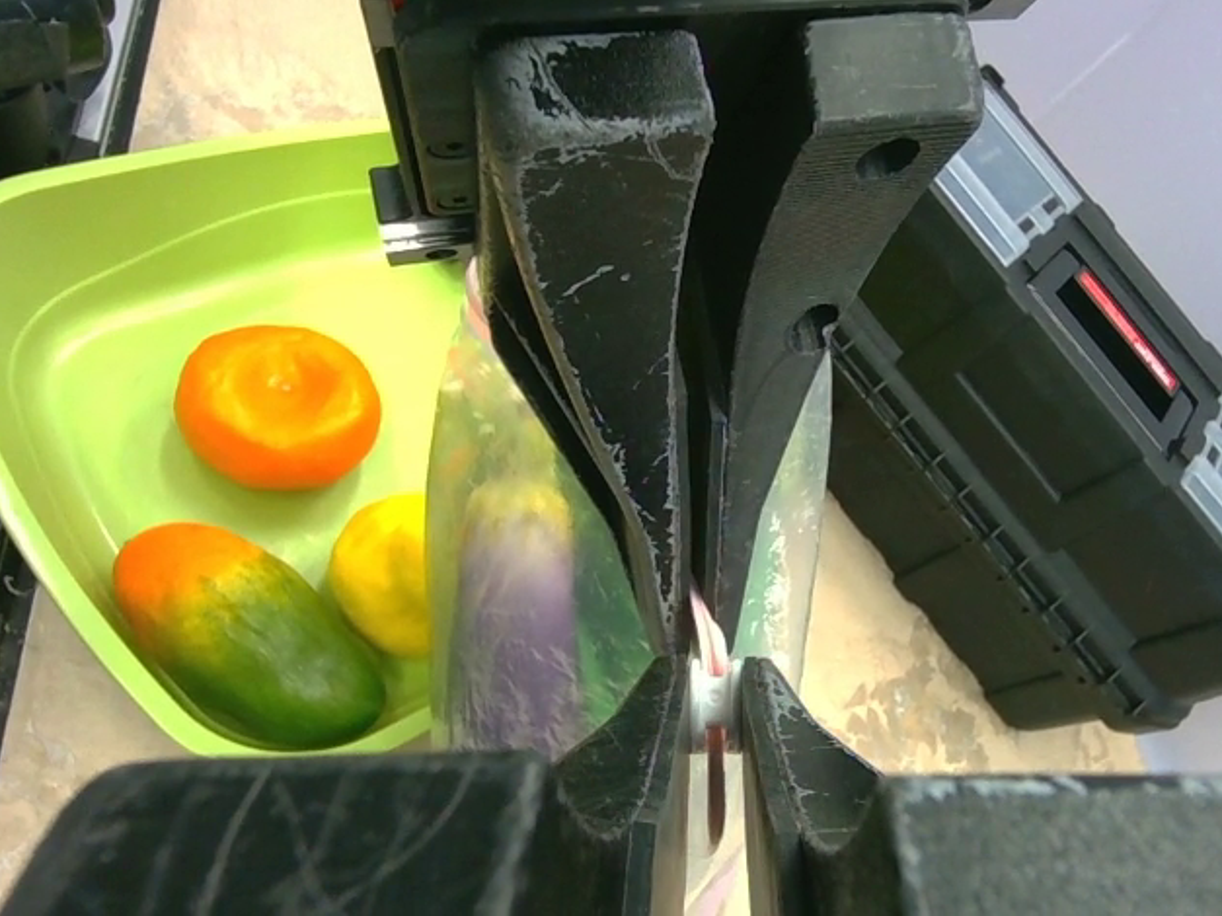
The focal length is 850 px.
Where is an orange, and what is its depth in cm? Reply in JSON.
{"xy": [275, 388], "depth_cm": 37.5}
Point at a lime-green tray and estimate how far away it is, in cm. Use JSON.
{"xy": [110, 258], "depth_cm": 38.8}
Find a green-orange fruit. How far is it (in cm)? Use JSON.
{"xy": [258, 651], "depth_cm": 32.4}
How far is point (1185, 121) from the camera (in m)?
0.717
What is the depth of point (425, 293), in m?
0.496
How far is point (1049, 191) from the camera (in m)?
0.527
